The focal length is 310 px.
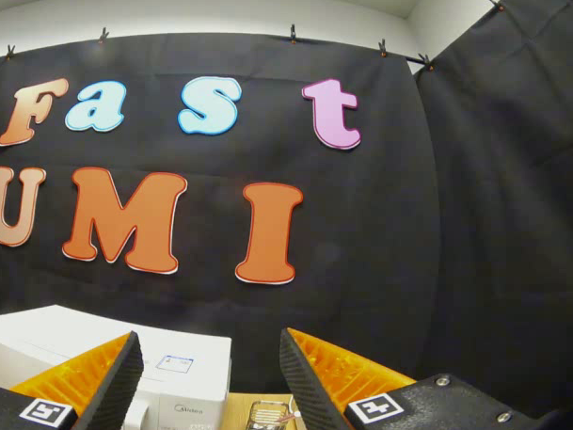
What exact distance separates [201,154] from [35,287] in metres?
0.671

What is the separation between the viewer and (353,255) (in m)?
0.801

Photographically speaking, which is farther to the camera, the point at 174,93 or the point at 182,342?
the point at 174,93

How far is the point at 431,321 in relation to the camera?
2.601ft

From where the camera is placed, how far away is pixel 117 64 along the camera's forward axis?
791 mm

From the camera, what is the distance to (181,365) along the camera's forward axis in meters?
0.360

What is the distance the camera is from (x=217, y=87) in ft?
2.695

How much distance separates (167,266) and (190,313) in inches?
5.95

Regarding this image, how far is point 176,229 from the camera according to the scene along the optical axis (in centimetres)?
72.5

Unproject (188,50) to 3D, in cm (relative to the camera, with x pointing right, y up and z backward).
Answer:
(-30.2, 65.0, -85.2)

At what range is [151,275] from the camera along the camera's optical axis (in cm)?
69.5

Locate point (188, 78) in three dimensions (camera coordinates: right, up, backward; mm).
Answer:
(-286, 492, -819)

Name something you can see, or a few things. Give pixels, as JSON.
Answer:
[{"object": "wire basket", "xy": [266, 423]}]

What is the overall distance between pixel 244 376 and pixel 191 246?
432 millimetres

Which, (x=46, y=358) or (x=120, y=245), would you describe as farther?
(x=120, y=245)

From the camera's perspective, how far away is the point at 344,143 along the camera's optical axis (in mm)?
856

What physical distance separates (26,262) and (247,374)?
29.06 inches

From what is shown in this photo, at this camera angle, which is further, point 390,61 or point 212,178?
point 390,61
